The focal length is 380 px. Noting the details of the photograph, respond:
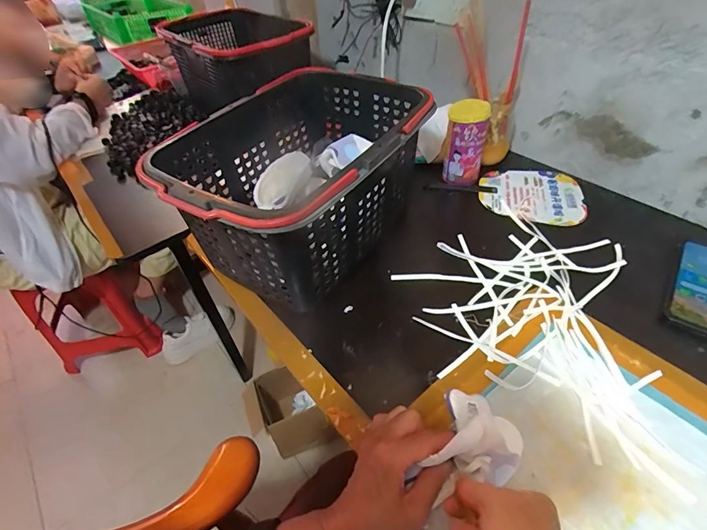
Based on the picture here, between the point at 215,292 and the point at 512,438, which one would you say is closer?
the point at 512,438

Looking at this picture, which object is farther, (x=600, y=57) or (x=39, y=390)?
(x=39, y=390)

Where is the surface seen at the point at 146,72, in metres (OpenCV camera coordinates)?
(-0.600, -0.559, 1.111)

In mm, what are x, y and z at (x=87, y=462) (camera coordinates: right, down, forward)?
(-890, 661, 1280)

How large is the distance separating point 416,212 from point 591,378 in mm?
344

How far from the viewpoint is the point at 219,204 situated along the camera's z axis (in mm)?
389

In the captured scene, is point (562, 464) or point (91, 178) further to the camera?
point (91, 178)

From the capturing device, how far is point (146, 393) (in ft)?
4.333

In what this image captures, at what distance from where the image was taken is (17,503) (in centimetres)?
122.9

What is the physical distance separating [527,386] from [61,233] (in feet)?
3.649

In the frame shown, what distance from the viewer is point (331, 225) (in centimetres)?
44.5

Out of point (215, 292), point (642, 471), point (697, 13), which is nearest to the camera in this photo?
point (642, 471)

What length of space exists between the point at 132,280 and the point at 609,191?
1333 mm

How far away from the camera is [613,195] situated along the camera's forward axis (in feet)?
2.143

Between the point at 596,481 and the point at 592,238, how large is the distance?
35.0 cm

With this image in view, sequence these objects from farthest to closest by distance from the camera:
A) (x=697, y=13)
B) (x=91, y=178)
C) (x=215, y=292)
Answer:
(x=215, y=292) > (x=91, y=178) > (x=697, y=13)

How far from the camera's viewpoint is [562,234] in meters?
0.575

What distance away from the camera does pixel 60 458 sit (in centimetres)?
128.4

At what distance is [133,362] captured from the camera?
1.331 m

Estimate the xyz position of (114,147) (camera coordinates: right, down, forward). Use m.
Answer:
(-0.548, -0.268, 0.877)

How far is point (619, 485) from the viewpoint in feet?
1.099

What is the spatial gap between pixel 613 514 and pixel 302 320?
1.206 feet

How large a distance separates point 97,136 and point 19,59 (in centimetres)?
76.6
